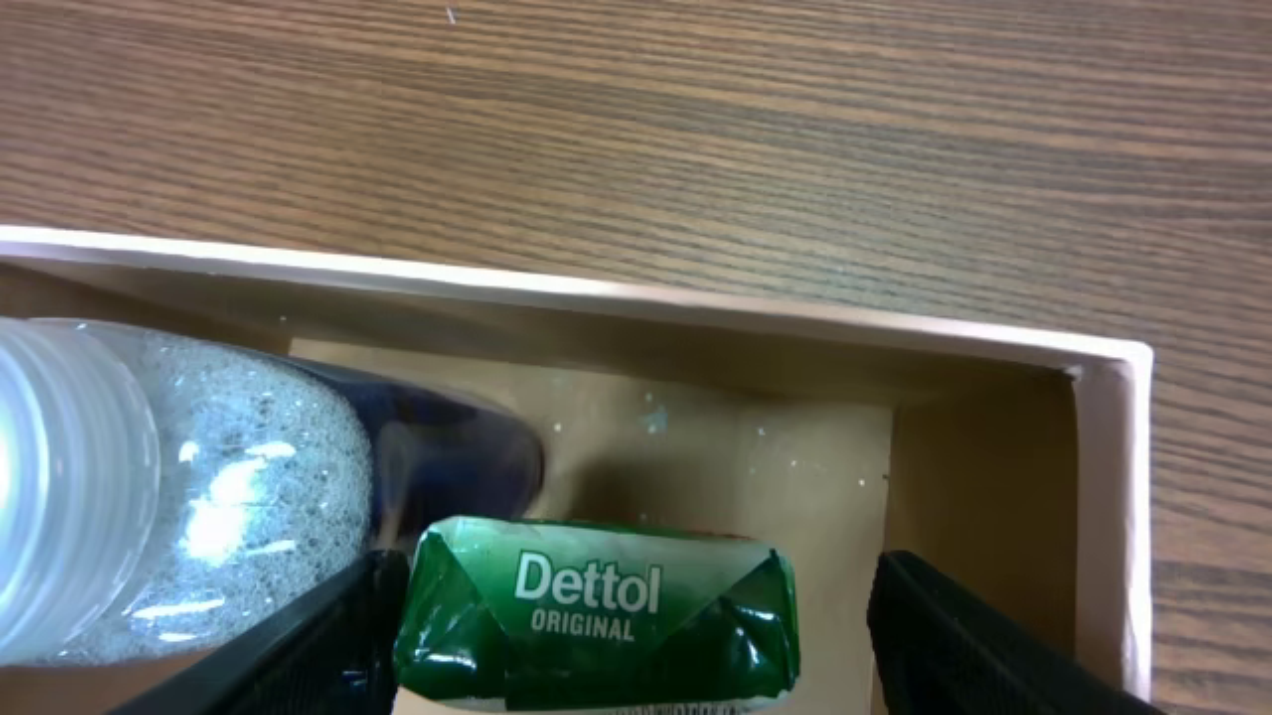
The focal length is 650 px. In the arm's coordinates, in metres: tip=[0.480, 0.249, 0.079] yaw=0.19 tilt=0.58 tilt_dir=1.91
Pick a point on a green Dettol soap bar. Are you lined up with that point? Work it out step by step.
Green Dettol soap bar: pixel (571, 616)
Where the gripper would land: (628, 591)
Gap right in the picture ≈ -0.005 m
Gap up in the picture ≈ 0.000 m
Picture right, in the arm's axes = (cos(yaw), sin(yaw)) = (cos(0.19), sin(0.19)) = (0.982, 0.189)
Picture up, in the arm's axes = (-sin(yaw), cos(yaw)) = (-0.189, 0.982)
Move = gap right × picture right + gap up × picture up = -0.005 × (0.982, 0.189) + 0.000 × (-0.189, 0.982) = (-0.005, -0.001) m
Goal = tip + move = (0.480, 0.249) + (-0.005, -0.001) = (0.475, 0.248) m
Distance to move = √((-0.005)² + (-0.001)²) = 0.005 m
Lined up (within 0.02 m)? 0.005 < 0.02, so yes
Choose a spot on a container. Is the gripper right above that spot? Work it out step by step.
Container: pixel (841, 433)
Where the gripper would land: (628, 591)
Gap right in the picture ≈ 0.051 m
Gap up in the picture ≈ 0.025 m
Picture right, in the arm's axes = (cos(yaw), sin(yaw)) = (cos(0.19), sin(0.19)) = (0.982, 0.189)
Picture up, in the arm's axes = (-sin(yaw), cos(yaw)) = (-0.189, 0.982)
Move = gap right × picture right + gap up × picture up = 0.051 × (0.982, 0.189) + 0.025 × (-0.189, 0.982) = (0.045, 0.034) m
Goal = tip + move = (0.480, 0.249) + (0.045, 0.034) = (0.525, 0.283) m
Distance to move = √(0.045² + 0.034²) = 0.056 m
Lined up (within 0.02 m)? 0.056 ≥ 0.02, so no
